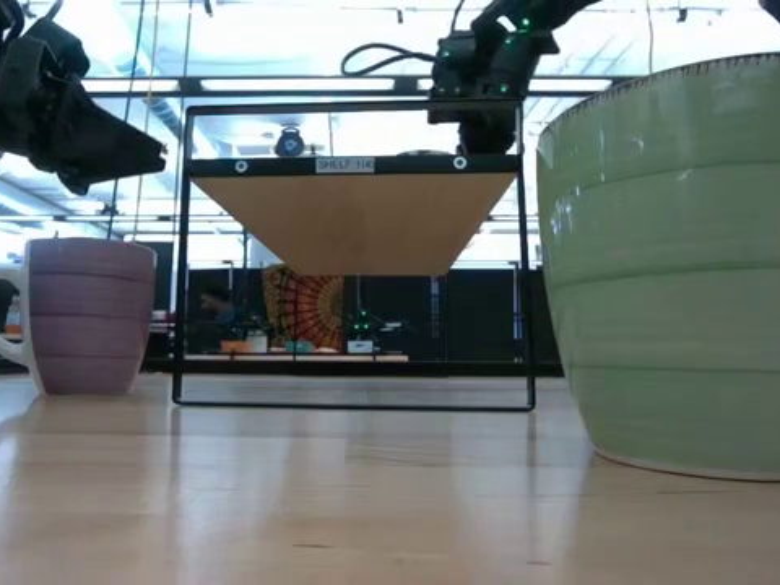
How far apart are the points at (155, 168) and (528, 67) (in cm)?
44.8
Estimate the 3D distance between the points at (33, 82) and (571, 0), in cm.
56.4
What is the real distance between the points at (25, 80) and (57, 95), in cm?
4.4
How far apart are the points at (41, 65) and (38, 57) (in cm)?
0.5
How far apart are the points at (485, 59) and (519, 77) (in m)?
0.067
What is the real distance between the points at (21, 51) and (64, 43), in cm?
8.7
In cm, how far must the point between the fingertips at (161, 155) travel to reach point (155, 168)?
1.9
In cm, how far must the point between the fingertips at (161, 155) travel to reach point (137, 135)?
3.1
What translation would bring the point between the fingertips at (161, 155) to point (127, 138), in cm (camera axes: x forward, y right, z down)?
-3.2, -1.6, -0.5
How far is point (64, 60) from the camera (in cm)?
44.0
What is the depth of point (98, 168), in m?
0.465
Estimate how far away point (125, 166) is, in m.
0.467
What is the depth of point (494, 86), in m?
0.629
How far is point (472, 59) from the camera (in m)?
0.664
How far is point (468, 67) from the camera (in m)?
0.671
